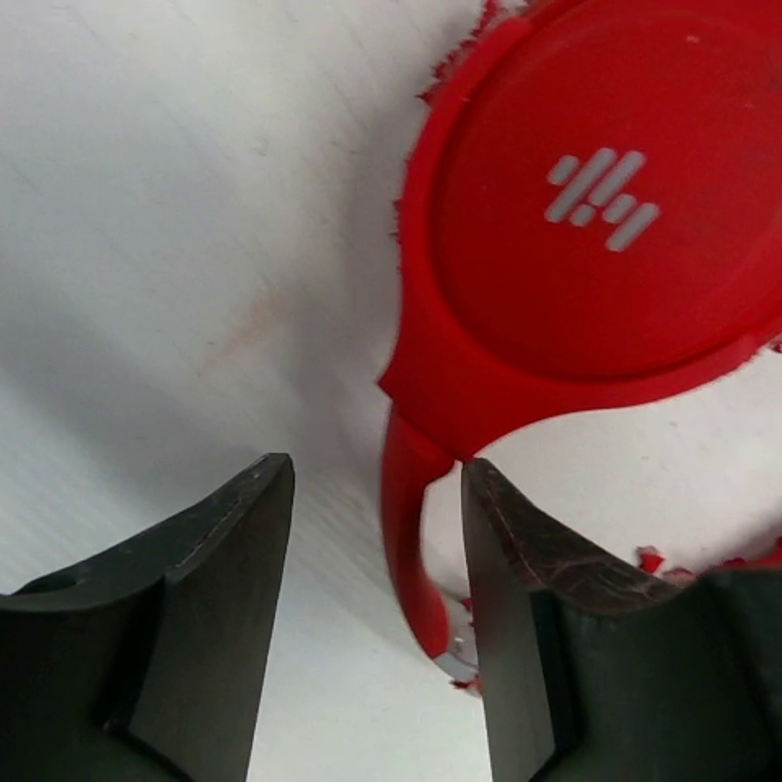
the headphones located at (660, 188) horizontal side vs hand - right
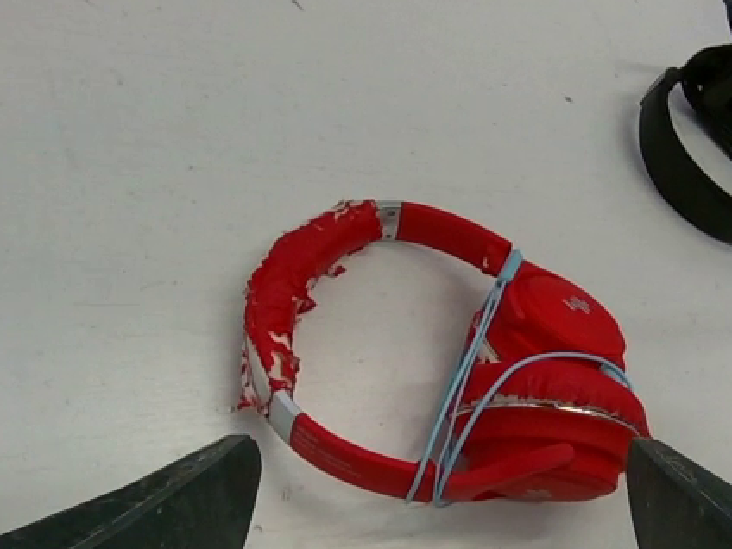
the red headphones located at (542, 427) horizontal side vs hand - right
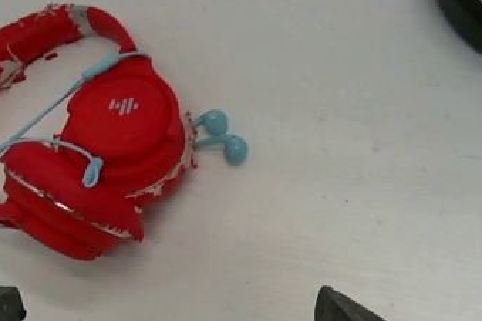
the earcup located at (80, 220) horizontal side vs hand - left
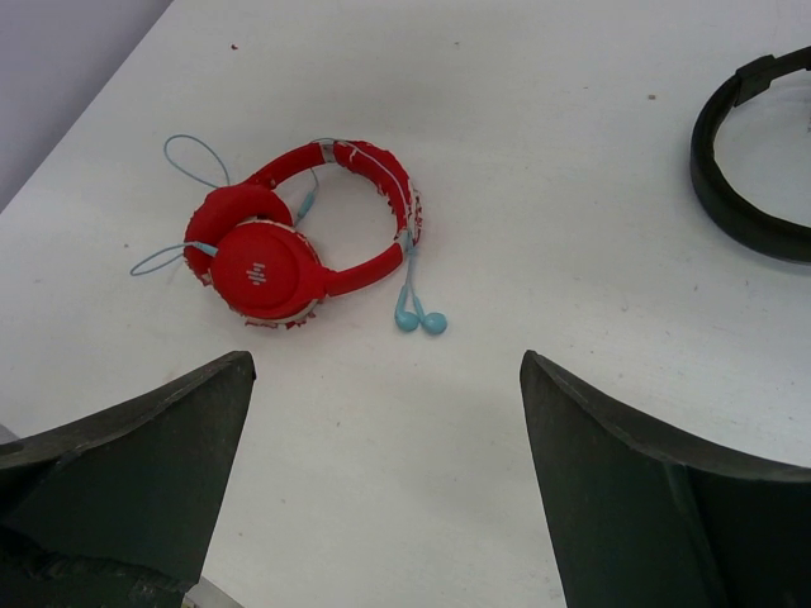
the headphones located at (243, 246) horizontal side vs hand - left
